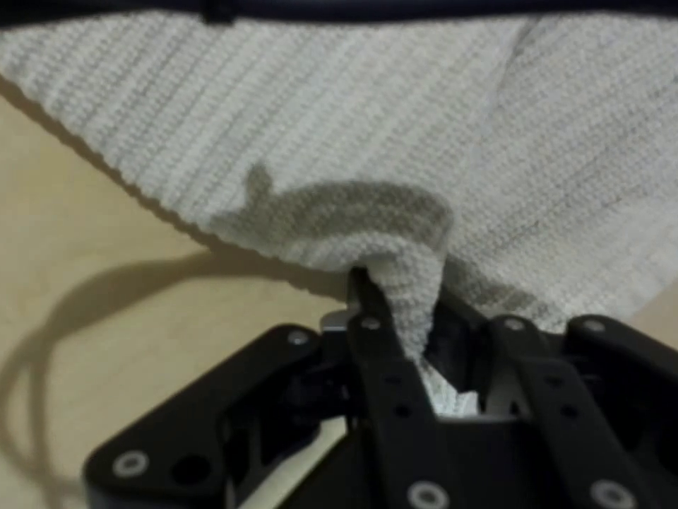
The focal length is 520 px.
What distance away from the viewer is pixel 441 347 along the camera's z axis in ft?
0.453

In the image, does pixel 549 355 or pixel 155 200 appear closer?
pixel 549 355

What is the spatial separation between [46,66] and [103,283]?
6.4 centimetres

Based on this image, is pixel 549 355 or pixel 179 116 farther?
pixel 179 116

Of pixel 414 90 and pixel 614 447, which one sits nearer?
pixel 614 447

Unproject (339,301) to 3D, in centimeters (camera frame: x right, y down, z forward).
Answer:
(0.0, 1.6, 17.5)

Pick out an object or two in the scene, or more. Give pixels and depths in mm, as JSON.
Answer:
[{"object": "towel", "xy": [287, 133], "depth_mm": 151}]

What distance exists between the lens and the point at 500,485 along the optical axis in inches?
3.28

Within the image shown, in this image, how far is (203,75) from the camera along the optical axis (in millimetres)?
144

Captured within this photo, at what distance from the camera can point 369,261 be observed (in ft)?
0.513

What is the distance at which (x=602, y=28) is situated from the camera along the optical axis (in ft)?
0.502

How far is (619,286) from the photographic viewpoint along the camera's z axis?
167mm

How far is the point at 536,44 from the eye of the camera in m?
0.153

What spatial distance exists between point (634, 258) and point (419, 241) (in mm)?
69

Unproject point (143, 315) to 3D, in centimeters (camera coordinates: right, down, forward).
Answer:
(-6.3, 2.0, 16.2)

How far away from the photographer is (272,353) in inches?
4.52

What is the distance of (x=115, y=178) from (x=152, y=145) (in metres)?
0.018

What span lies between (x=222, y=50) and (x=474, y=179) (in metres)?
0.082
